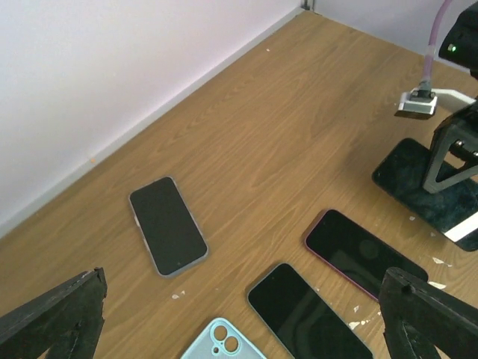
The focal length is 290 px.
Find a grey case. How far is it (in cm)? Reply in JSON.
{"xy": [168, 235], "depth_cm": 40.5}
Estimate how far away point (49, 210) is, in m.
0.450
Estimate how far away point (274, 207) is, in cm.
42.8
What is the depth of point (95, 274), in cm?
9.1
